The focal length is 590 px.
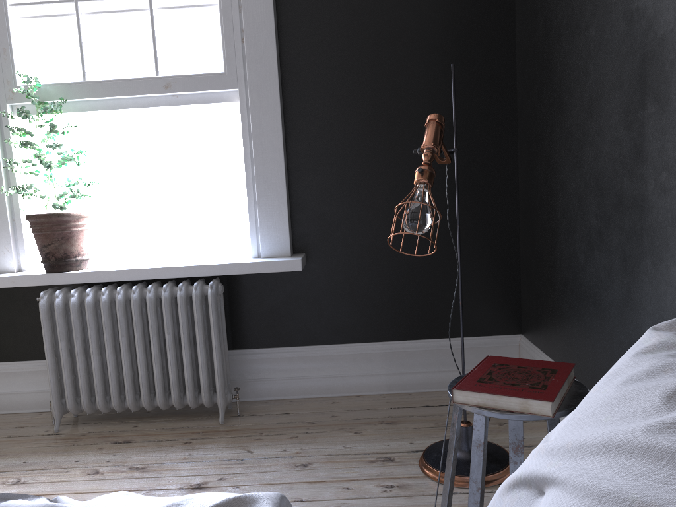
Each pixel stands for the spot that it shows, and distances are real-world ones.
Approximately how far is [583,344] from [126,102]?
9.27ft

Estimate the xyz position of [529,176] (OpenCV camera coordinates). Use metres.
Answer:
(1.09, -0.50, 3.33)

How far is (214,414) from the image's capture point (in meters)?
3.50

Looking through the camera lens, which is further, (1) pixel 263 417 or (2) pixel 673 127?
(1) pixel 263 417

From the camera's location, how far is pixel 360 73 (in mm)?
3469

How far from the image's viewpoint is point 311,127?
3512 millimetres

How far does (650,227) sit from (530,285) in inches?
56.2

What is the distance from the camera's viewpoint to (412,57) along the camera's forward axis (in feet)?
11.3

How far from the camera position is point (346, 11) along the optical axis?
3.42 meters

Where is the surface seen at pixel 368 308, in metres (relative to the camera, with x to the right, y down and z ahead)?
(0.19, 0.27, 3.65)

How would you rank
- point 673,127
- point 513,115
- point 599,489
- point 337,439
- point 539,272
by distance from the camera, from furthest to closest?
point 513,115 → point 539,272 → point 337,439 → point 673,127 → point 599,489

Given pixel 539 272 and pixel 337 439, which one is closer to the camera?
pixel 337 439

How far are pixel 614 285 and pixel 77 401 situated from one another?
116 inches

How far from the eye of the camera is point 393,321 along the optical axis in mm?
3657

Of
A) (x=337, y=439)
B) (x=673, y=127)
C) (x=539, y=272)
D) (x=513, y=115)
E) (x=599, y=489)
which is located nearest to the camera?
(x=599, y=489)

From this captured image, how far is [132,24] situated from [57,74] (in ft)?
1.74

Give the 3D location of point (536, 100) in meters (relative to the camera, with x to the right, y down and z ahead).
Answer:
(1.06, -0.88, 3.13)

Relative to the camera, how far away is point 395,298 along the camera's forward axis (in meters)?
3.64

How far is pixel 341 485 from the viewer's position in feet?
8.44

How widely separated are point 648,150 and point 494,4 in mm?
1805

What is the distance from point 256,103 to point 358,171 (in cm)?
72

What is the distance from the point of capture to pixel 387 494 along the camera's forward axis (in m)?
2.47
